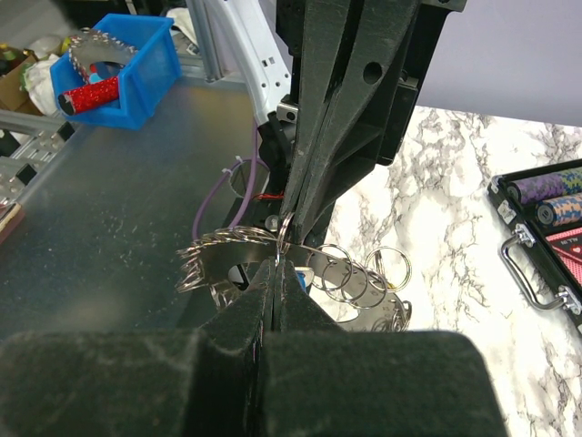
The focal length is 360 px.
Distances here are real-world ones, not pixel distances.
Length of the straight line joining the point at (60, 102) and the point at (483, 161)? Roughly is fine.

73 centimetres

What depth would a depth sensor at the camera report for the point at (483, 161)? Roughly is fine.

60 centimetres

What's the camera's distance to the point at (377, 107)? Roughly is fine.

18 centimetres

how far away is the point at (532, 144) from the camera in this shot
Roughly is fine.

62 centimetres

The point at (488, 16) and the point at (152, 116): which of them is farther from the lens?

the point at (152, 116)

Tell which is farther away: the point at (60, 102) or the point at (240, 256).

the point at (60, 102)

